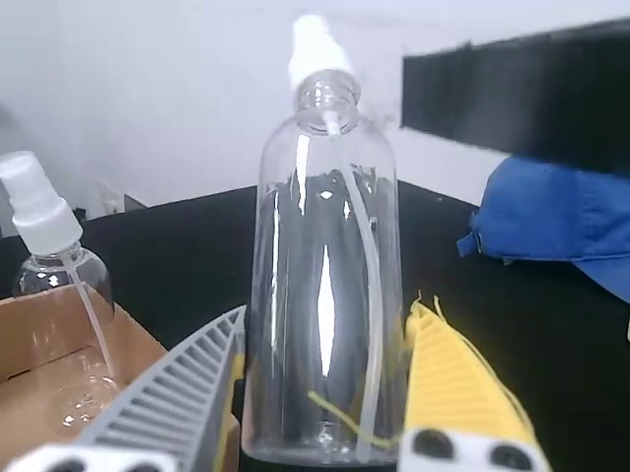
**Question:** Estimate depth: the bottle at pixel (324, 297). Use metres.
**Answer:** 0.114

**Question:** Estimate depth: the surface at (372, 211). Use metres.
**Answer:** 0.121

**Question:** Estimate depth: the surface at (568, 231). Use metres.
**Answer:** 0.462

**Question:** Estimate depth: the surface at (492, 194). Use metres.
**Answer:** 0.493

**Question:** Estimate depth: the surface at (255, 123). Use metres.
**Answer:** 1.008

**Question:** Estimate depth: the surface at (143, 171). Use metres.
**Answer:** 1.368

